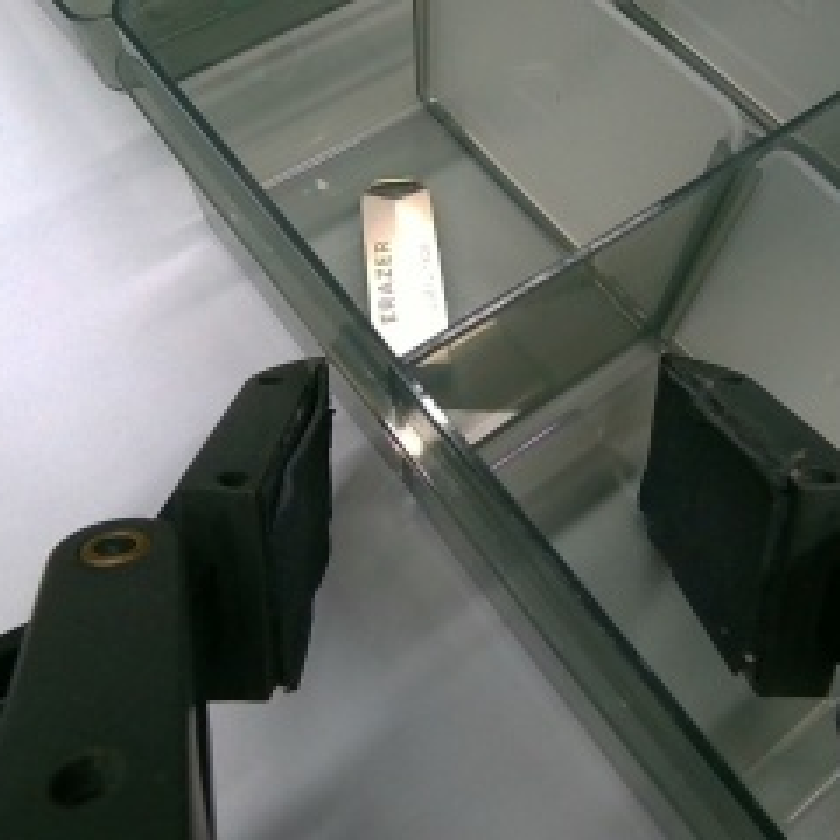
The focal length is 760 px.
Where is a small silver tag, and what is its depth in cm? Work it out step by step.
Pixel: (404, 271)
Edge pixels: (369, 269), (438, 263)
Size in pixels = √((438 − 369)² + (269 − 263)²) = 69 px
Actual size ≈ 1.1 cm
Distance from the camera = focal length × actual size / size in pixels = 760 × 1.1 / 69 = 12.1 cm
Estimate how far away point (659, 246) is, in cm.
8.9
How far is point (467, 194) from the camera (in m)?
0.13
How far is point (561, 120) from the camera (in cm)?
11.1
